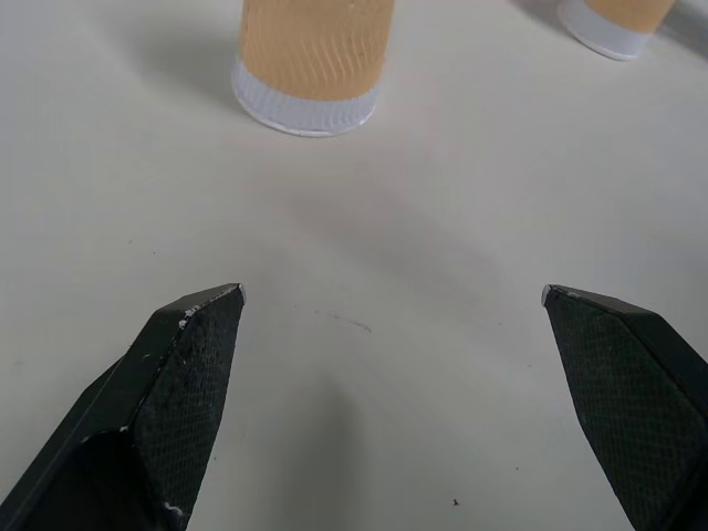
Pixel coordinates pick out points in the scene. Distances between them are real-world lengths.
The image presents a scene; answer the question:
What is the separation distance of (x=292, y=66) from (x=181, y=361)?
14.7cm

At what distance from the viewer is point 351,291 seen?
16.7 cm

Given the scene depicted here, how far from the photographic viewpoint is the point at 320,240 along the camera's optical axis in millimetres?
176

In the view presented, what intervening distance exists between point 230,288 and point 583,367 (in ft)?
0.247

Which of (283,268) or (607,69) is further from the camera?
(607,69)

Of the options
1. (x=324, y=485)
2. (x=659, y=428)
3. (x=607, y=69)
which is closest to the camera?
(x=659, y=428)

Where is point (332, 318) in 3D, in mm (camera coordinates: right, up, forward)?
(-8, -19, 159)

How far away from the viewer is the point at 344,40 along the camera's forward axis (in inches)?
6.89

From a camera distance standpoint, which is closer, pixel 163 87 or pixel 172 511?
pixel 172 511

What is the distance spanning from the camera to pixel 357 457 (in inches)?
5.30

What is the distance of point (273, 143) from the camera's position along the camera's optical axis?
20.0cm

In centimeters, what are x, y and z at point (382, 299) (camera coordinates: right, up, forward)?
(1.1, -1.2, 16.8)

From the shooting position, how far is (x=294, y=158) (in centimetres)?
19.8

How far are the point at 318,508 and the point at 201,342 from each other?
2.89 inches

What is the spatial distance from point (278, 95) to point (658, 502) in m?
0.183

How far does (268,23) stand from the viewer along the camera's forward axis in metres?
0.167

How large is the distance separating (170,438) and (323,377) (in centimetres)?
8.4

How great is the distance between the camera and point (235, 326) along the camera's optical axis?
0.097 m

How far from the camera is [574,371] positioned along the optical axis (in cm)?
9.0

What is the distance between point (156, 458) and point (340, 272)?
114 mm

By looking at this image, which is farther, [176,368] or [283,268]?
[283,268]

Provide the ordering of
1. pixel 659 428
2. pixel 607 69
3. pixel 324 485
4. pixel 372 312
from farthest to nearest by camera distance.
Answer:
pixel 607 69 → pixel 372 312 → pixel 324 485 → pixel 659 428

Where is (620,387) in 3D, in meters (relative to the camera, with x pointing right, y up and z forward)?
(0.045, -0.021, 0.074)
